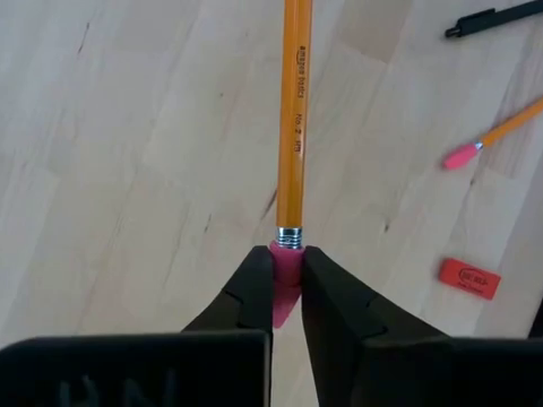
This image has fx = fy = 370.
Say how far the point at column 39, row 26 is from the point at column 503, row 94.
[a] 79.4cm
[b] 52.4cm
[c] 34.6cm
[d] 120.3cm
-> [c] 34.6cm
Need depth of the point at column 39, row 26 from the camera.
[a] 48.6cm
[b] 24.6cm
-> [b] 24.6cm
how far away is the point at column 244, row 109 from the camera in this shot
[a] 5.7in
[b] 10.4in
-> [b] 10.4in
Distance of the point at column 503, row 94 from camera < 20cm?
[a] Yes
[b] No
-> [b] No
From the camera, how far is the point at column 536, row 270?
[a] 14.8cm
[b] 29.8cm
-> [b] 29.8cm
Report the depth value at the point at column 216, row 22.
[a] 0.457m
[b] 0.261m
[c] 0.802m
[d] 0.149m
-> [b] 0.261m
